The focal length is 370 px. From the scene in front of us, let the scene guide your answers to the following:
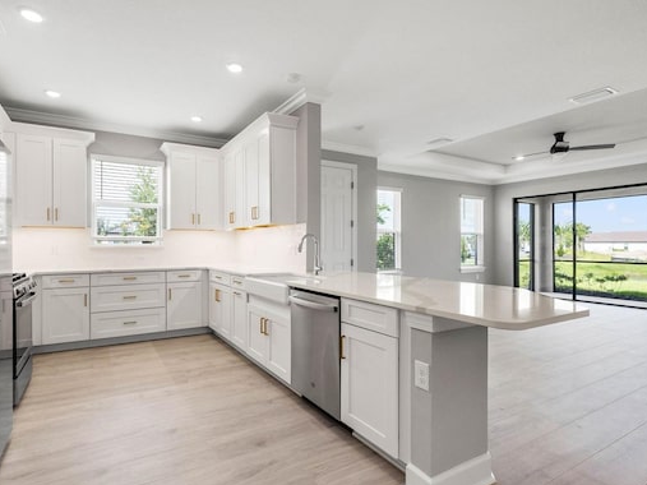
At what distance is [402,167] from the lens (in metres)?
7.37

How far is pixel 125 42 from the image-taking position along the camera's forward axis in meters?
2.79

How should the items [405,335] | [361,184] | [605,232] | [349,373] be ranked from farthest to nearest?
[605,232]
[361,184]
[349,373]
[405,335]

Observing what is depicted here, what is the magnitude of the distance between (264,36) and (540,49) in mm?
2204

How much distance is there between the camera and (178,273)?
458cm

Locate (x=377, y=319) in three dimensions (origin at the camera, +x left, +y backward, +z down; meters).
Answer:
(-0.28, -2.03, 0.42)

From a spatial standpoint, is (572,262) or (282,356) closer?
(282,356)

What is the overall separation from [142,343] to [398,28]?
164 inches

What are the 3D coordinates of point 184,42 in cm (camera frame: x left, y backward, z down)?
(108, -282, -153)

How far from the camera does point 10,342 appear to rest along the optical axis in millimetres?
2139

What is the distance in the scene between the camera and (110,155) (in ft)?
15.2

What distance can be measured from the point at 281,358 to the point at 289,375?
176 mm

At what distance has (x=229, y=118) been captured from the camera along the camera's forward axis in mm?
4474

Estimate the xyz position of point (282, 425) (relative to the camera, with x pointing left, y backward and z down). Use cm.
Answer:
(28, -242, 122)

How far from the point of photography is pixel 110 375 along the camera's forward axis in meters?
3.24

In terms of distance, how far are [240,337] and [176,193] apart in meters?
2.20

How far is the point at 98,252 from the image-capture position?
4581mm

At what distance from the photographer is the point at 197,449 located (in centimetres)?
210

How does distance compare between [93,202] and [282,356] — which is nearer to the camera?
[282,356]

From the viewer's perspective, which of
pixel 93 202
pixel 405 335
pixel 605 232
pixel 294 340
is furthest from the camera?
pixel 605 232

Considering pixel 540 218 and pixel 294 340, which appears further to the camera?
pixel 540 218

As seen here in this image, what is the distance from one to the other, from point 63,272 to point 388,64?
3.94 meters

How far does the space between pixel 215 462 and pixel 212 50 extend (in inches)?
116
